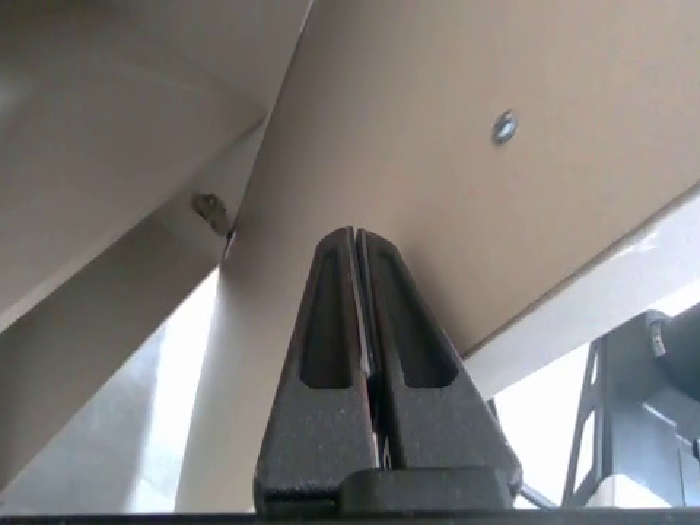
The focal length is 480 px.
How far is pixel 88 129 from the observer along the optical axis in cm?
39.0

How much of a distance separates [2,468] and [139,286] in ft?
0.825

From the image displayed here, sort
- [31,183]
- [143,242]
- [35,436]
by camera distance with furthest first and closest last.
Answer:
[143,242]
[35,436]
[31,183]

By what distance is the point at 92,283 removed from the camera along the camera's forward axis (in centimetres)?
58.3

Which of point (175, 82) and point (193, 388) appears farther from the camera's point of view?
point (193, 388)

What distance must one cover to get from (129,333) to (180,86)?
0.303 meters

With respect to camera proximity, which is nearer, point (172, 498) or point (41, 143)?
point (41, 143)

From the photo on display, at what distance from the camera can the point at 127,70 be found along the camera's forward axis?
17.74 inches

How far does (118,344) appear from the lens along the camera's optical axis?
557 millimetres

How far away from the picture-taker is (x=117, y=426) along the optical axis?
2.029 ft

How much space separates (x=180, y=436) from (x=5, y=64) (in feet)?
1.648

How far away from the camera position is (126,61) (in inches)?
17.95

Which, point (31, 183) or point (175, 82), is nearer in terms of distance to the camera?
point (31, 183)

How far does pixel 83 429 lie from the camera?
59.9 centimetres

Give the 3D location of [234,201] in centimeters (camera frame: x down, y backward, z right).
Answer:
(-7.7, -59.1, -14.8)

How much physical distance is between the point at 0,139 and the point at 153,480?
1.542ft

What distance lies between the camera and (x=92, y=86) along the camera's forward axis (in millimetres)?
420

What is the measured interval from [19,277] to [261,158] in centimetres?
28.0

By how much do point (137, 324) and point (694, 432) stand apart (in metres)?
0.579

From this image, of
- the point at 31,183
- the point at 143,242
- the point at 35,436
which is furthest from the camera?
the point at 143,242

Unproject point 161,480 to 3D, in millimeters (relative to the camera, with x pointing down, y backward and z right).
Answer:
(295, -617, -256)

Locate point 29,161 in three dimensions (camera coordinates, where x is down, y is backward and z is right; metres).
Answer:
(-0.078, -0.348, -0.248)

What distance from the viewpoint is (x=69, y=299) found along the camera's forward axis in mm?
559
